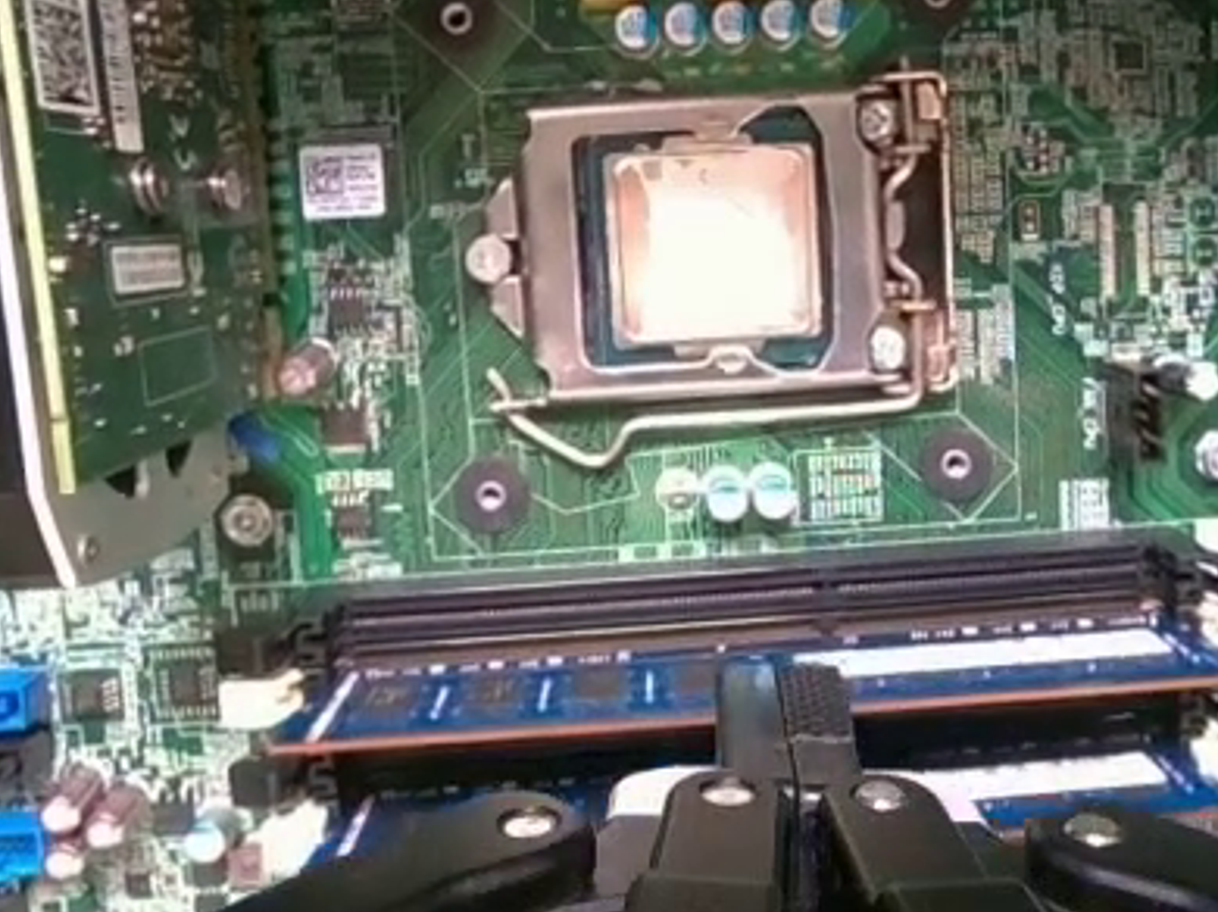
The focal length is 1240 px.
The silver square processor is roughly 0.032 metres across.
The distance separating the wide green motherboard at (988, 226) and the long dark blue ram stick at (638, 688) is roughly 0.090 metres.
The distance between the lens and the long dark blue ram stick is 0.183 metres.
